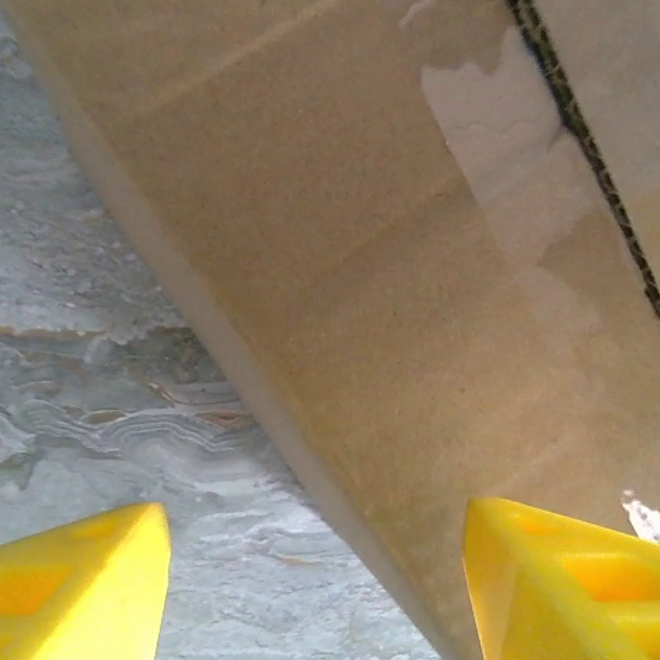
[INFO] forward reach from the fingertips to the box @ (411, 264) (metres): 0.018
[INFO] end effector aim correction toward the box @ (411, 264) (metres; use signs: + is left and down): [-0.016, -0.041]
